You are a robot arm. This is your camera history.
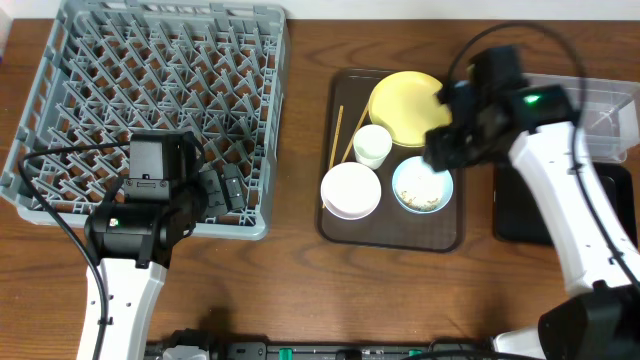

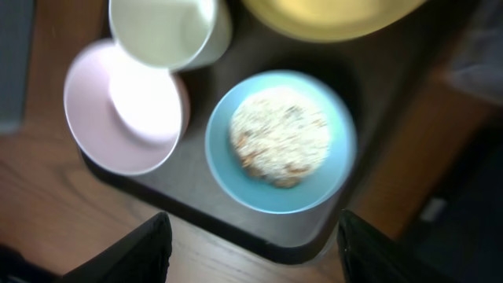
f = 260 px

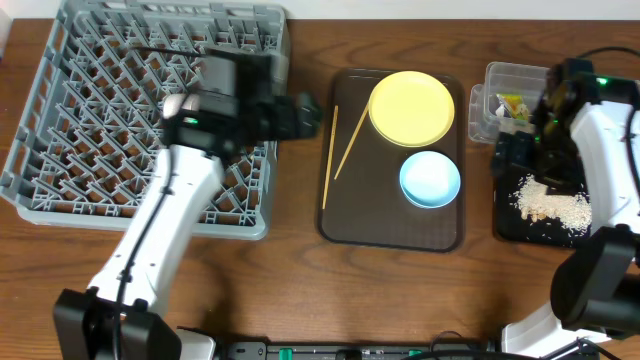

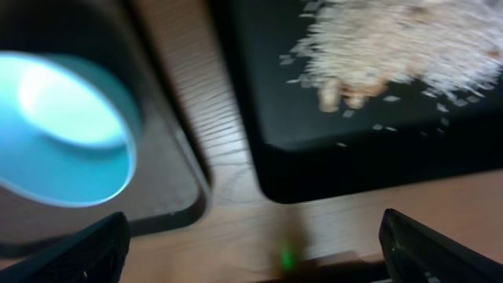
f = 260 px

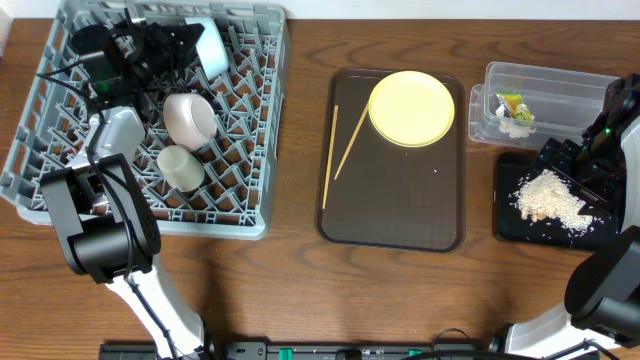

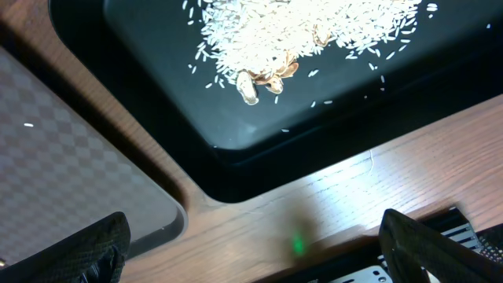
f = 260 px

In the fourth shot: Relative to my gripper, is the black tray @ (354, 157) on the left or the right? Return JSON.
{"result": "right"}
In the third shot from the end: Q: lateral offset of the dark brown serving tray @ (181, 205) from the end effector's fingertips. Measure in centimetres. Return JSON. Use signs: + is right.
{"right_cm": -7}
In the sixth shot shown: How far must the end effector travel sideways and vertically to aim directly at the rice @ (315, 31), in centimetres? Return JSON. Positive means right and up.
{"right_cm": 5, "up_cm": 7}
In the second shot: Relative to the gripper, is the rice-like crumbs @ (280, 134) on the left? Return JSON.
{"result": false}
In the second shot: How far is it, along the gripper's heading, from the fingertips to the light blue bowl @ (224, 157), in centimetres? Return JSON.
{"result_cm": 14}
